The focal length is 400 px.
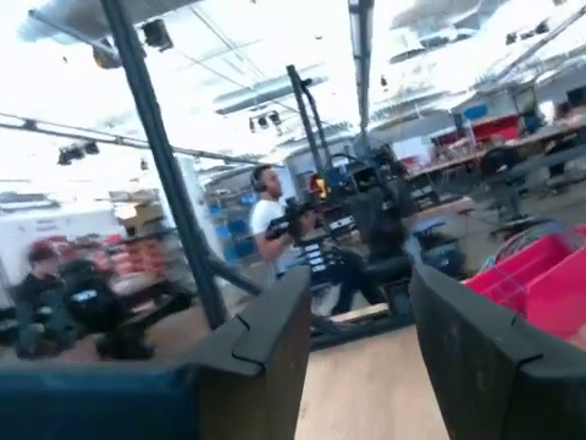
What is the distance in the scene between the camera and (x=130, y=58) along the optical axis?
71.4 cm

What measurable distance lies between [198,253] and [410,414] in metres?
0.508

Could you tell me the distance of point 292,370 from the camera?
73 mm

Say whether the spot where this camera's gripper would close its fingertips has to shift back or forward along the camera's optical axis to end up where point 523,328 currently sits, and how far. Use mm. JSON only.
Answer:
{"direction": "back", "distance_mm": 42}

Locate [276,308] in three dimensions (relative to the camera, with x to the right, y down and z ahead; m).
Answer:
(-0.003, 0.017, 0.076)

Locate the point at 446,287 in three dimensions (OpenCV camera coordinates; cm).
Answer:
(3.4, 1.5, 8.5)

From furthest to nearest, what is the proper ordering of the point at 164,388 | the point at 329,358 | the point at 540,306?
the point at 329,358
the point at 540,306
the point at 164,388

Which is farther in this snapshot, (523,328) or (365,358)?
(365,358)

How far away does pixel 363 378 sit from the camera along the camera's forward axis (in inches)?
23.89

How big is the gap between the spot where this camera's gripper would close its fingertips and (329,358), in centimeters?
66.4

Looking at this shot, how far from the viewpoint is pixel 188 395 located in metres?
0.034

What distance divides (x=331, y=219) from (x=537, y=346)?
23.37 inches

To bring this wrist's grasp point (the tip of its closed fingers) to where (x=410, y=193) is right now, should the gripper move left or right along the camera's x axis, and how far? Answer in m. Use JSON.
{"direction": "right", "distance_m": 0.168}

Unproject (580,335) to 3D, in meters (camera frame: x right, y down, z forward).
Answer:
(0.389, 0.157, 0.495)

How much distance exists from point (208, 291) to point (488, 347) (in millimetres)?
795

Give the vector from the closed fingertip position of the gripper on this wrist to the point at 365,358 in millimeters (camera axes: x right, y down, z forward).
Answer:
(106, 222, 562)

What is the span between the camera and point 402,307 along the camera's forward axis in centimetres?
77.6

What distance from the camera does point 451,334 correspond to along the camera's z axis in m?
0.078

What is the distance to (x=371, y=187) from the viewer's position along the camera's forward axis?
0.614 m

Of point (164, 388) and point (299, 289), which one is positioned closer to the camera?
point (164, 388)

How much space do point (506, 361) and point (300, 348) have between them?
39mm

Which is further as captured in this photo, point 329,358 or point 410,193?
point 329,358

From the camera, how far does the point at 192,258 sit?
2.674 feet

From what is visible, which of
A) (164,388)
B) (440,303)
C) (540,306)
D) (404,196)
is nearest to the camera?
(164,388)

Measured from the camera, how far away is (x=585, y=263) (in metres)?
0.535

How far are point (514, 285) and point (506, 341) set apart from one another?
2.042 ft

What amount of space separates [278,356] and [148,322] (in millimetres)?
1038
